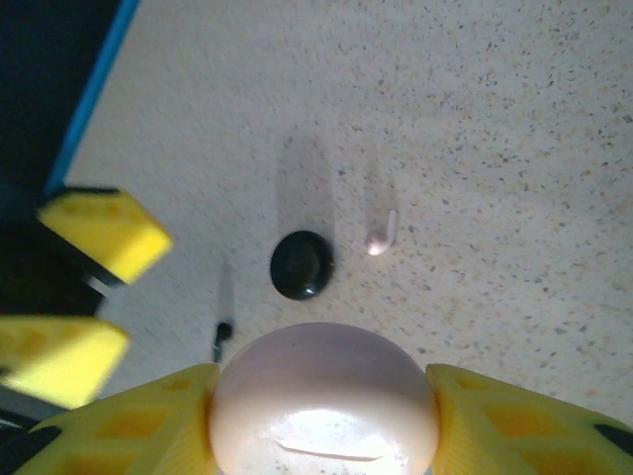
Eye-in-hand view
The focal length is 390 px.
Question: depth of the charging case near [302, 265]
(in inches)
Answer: Approximately 10.3 in.

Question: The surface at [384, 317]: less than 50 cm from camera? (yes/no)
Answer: Yes.

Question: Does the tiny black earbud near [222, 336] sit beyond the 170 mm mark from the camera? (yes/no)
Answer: Yes.

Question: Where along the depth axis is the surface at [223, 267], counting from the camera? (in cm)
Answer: Approximately 33.1 cm.

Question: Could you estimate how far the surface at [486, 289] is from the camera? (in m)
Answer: Approximately 0.213 m.

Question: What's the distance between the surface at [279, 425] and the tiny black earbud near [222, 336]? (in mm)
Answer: Approximately 247 mm.

